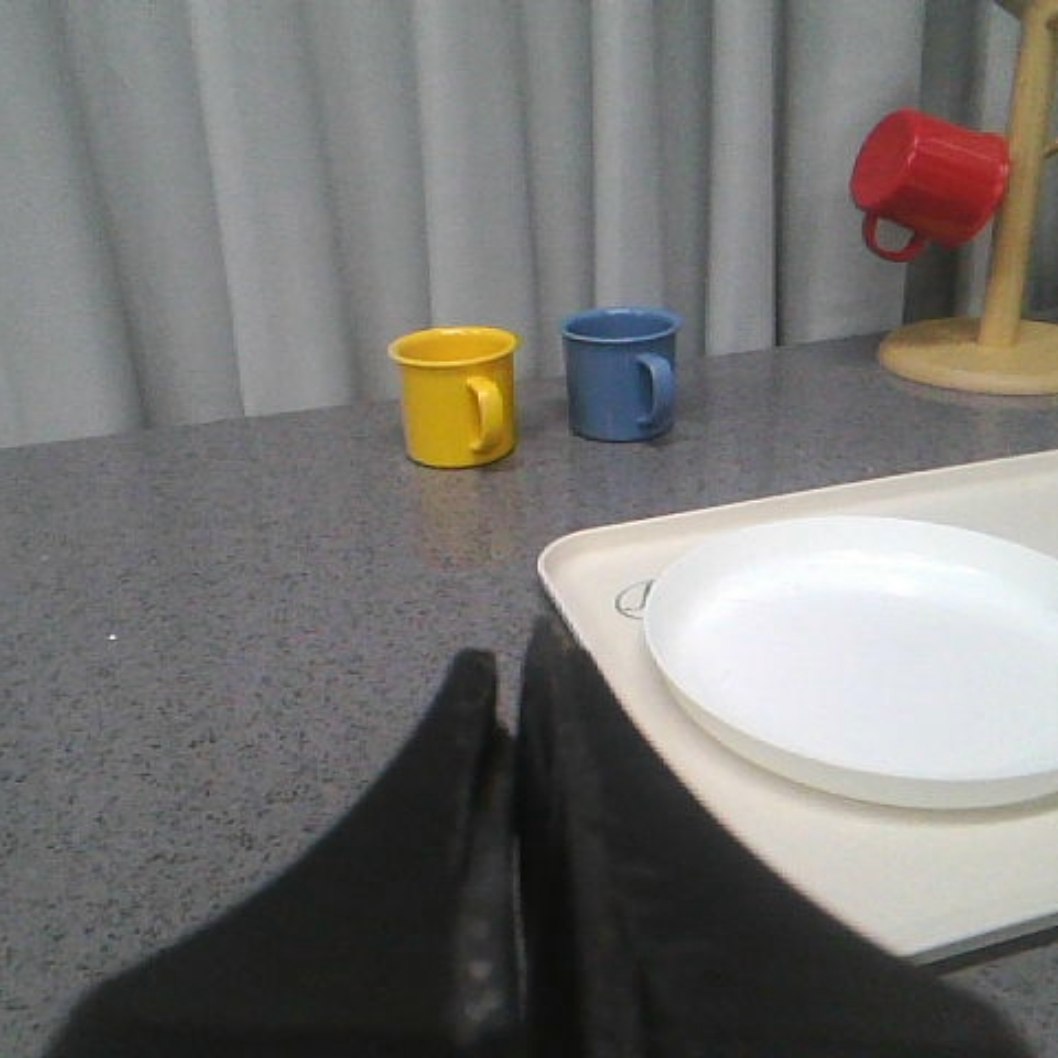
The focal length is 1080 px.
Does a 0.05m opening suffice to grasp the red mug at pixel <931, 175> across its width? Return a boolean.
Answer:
false
